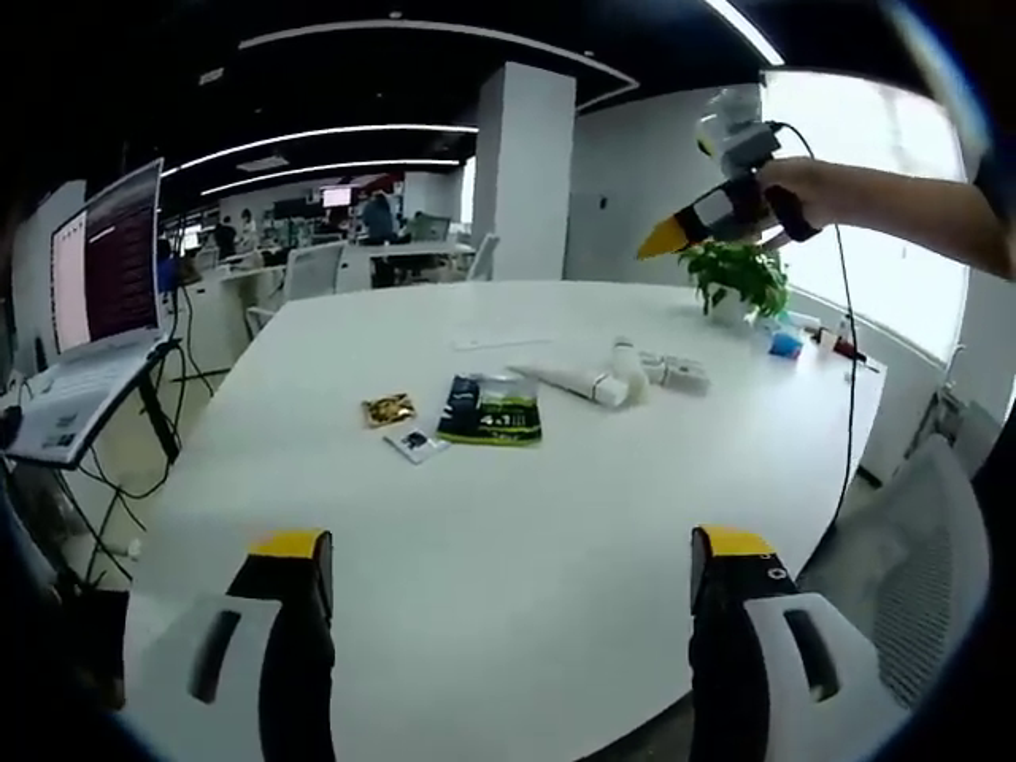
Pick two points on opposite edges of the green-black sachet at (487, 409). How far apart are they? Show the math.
True size: about 11.8 cm
Opposite edges: (443, 409), (538, 409)
Size in the image = 538 - 443 = 95 px
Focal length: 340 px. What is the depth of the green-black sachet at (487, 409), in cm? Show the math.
Distance from the camera = focal length * true size / size in the image = 340 * 11.8 / 95 = 42.2 cm
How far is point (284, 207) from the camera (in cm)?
414.2
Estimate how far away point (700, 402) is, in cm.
46.6
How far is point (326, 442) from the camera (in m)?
0.334
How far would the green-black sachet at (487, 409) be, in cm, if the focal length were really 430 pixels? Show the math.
Distance from the camera = focal length * true size / size in the image = 430 * 11.8 / 95 = 53.4 cm
